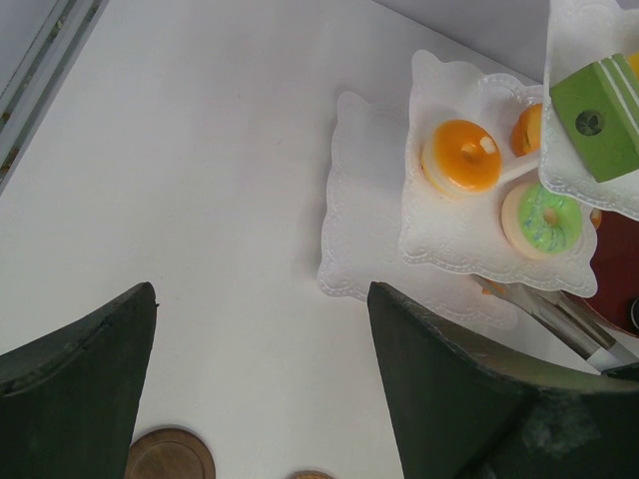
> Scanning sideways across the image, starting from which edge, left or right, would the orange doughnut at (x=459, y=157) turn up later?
Left.
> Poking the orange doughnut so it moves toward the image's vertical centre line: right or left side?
Right.
